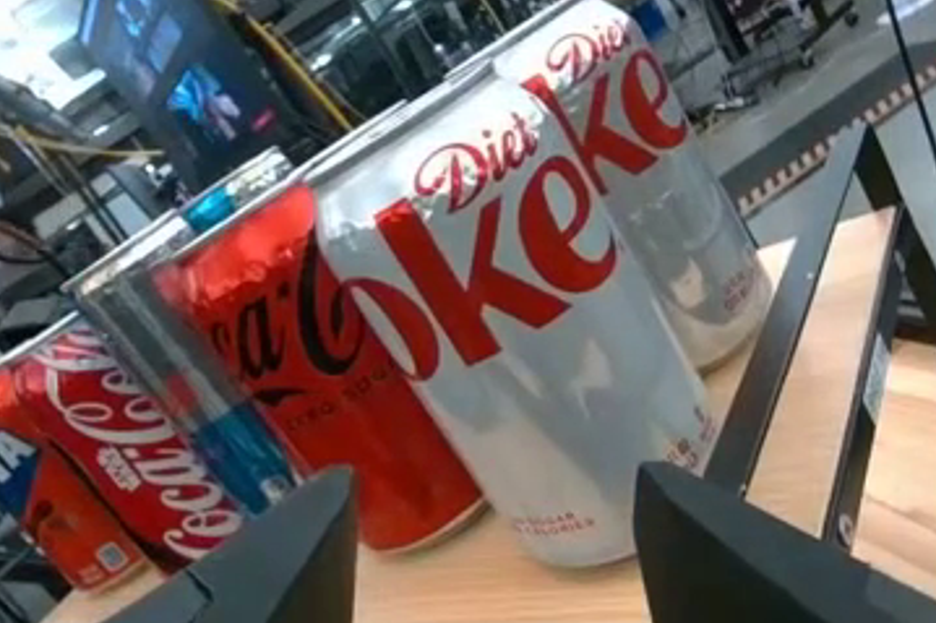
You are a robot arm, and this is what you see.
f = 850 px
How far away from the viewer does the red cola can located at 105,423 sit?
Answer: Approximately 345 millimeters
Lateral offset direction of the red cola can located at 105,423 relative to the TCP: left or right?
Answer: Left
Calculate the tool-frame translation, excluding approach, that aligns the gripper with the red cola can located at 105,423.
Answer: Left 143 millimeters, down 94 millimeters
